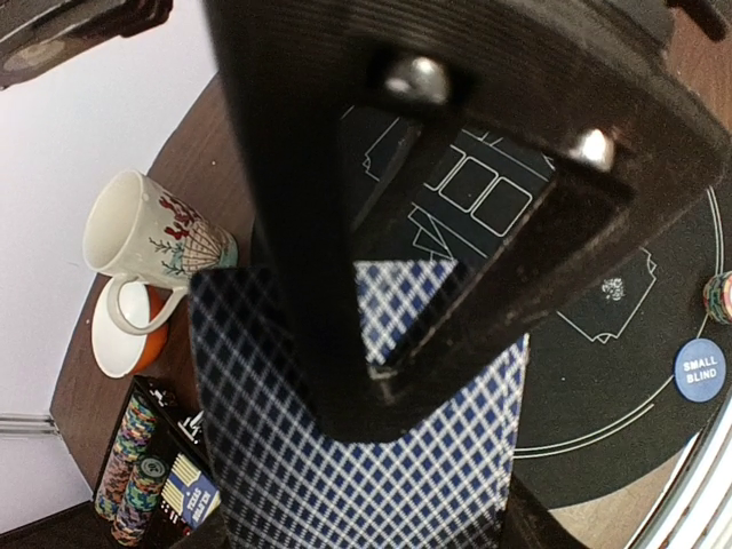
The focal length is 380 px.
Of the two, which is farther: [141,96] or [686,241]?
[141,96]

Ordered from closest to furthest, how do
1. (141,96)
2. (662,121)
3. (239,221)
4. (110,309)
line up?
(662,121), (110,309), (239,221), (141,96)

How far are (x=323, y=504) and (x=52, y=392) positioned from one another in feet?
2.356

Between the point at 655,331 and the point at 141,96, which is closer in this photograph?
the point at 655,331

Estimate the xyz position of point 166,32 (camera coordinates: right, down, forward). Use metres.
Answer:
(-0.292, -0.351, 0.399)

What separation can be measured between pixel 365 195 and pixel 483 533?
313mm

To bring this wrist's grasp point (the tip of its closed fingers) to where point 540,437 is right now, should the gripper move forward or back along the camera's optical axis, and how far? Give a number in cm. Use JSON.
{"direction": "forward", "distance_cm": 15.7}

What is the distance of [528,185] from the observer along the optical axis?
0.296 metres

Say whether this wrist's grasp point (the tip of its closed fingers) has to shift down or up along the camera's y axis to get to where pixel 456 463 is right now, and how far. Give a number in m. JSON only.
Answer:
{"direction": "up", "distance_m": 0.021}

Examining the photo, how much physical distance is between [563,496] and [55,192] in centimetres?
65.7

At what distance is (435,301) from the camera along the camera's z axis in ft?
0.221

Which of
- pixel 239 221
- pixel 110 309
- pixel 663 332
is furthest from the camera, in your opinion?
pixel 239 221

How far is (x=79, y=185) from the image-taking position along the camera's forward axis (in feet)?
1.350

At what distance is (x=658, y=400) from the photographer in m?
0.225

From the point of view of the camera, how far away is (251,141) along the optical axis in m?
0.034

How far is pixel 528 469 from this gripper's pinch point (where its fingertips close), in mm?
207

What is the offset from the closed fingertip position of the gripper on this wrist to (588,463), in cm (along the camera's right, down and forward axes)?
(15.4, 7.9, 14.0)

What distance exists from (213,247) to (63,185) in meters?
0.291

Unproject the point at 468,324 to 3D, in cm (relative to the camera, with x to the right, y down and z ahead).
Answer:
(1.3, 0.6, 5.5)

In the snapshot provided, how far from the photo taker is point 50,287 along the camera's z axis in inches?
16.94

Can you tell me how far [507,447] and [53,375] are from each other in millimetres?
720

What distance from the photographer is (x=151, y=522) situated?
12.82 inches

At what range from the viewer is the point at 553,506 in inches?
9.21

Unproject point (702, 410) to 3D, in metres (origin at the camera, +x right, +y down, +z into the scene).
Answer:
(0.247, 0.095, 0.209)

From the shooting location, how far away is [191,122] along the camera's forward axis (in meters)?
0.478

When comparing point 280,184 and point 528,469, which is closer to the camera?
point 280,184

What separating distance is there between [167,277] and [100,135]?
29.2 cm
